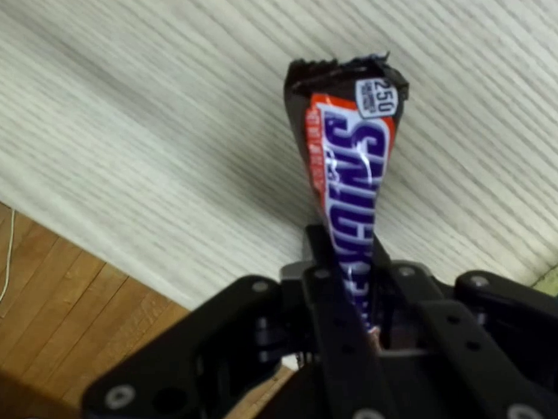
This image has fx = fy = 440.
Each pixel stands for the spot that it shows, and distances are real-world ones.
> From pixel 361,152, how far is pixel 285,189?
They're about 4.7 cm apart.
> I'm wondering how far pixel 499,107 is from pixel 113,66.
That's roughly 13.6 cm.
> Pixel 38,243 is how far from the camera?
94.6 cm, roughly.
> Along the viewing direction, how far away is pixel 499,107?
16.0 cm from the camera.
> What is the depth value of pixel 113,66?
I'd say 14.7 cm.
